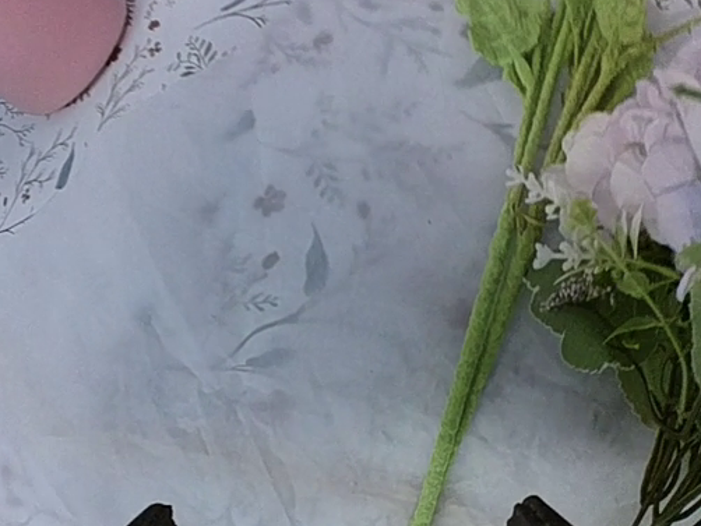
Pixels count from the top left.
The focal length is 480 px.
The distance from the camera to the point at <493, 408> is 17.2 cm.
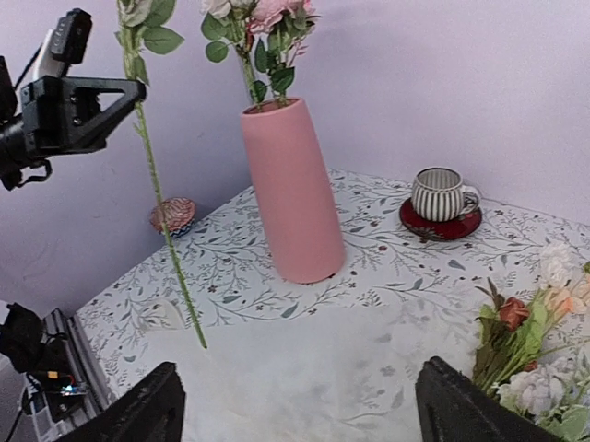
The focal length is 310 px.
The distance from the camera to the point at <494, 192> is 54.6 cm.
